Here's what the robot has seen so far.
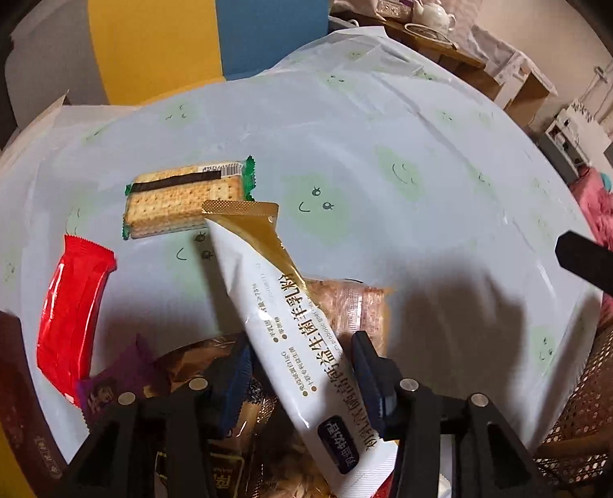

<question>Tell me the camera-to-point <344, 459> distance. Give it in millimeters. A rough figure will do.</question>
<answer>roughly 72 mm</answer>
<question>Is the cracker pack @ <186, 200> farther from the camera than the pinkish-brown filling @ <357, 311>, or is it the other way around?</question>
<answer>the cracker pack</answer>
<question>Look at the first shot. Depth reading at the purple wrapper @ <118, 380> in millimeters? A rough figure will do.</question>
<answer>roughly 98 mm</answer>
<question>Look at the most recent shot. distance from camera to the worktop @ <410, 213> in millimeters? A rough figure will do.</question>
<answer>roughly 193 mm</answer>
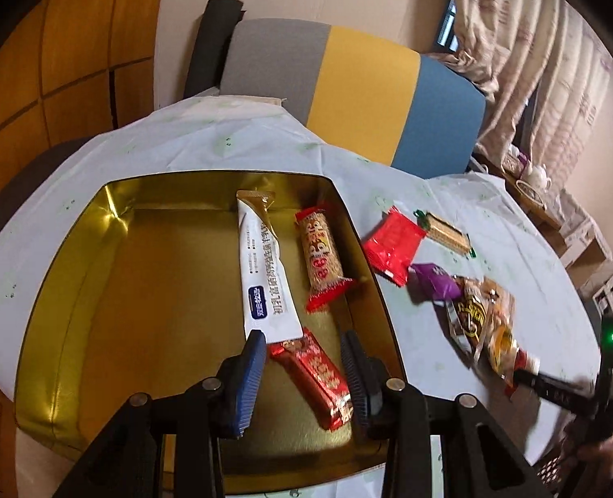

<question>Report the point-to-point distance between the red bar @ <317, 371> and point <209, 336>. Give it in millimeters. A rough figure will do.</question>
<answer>roughly 89 mm</answer>
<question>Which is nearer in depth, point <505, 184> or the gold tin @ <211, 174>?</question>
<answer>the gold tin @ <211, 174></answer>
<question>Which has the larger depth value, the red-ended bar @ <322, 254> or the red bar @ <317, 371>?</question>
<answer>the red-ended bar</answer>
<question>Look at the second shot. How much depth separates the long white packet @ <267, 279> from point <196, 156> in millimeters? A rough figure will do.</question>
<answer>roughly 149 mm</answer>
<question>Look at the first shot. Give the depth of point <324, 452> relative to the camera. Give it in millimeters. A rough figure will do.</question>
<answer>roughly 73 mm</answer>
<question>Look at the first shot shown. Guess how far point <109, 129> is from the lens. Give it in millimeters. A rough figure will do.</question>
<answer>roughly 211 mm</answer>
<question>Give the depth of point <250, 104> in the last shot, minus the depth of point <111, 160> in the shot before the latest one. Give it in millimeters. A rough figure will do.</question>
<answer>462 mm</answer>
